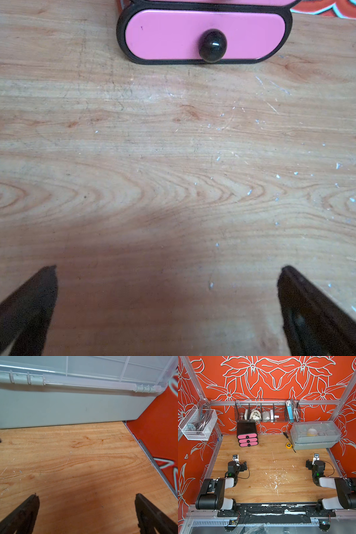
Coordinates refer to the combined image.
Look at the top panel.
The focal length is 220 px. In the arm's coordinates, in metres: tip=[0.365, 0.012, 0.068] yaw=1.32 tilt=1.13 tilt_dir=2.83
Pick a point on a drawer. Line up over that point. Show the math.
Drawer: at (205, 35)
Going straight down, the gripper lands at: (155, 294)
Gap right in the image ≈ 0.046 m
Gap up in the image ≈ 0.216 m
Image right, in the arm's axes = (cos(yaw), sin(yaw)) = (cos(1.32), sin(1.32)) = (0.248, 0.969)
Image up, in the arm's axes = (-sin(yaw), cos(yaw)) = (-0.969, 0.248)
Move = gap right × image right + gap up × image up = 0.046 × (0.248, 0.969) + 0.216 × (-0.969, 0.248) = (-0.198, 0.098) m
New position = tip + move = (0.365, 0.012) + (-0.198, 0.098) = (0.167, 0.110) m
Length of the move = √((-0.198)² + 0.098²) = 0.221 m
Already lined up (within 0.02 m)? 0.221 ≥ 0.02, so no
